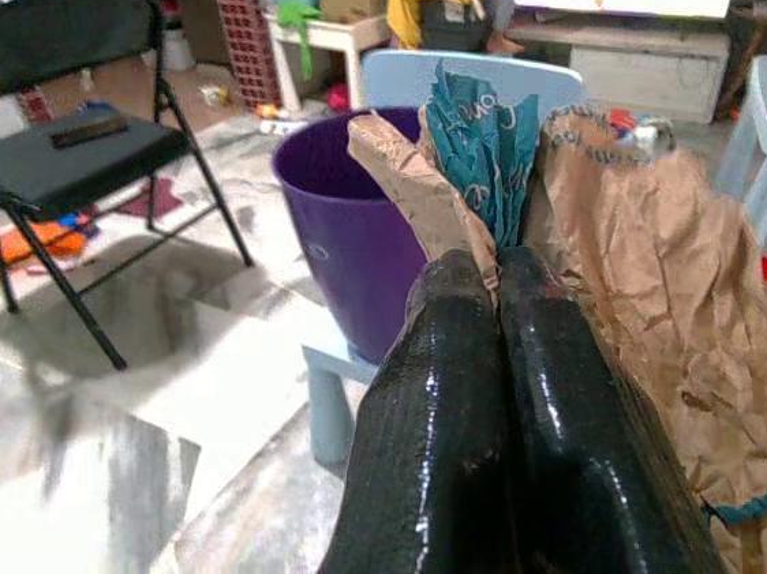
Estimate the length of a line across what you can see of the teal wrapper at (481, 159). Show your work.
Actual size ≈ 2.0 cm
Edge pixels: (435, 151), (532, 168)
Size in pixels = √((532 - 435)² + (168 - 151)²) = 98 px
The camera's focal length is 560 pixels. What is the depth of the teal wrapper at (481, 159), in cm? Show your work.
Distance from the camera = focal length · actual size / size in pixels = 560 · 2.0 / 98 = 11.4 cm
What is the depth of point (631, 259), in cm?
11.2
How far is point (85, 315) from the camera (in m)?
1.13
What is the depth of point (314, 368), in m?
0.88
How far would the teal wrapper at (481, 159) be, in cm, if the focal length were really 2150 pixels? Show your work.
Distance from the camera = focal length · actual size / size in pixels = 2150 · 2.0 / 98 = 43.9 cm
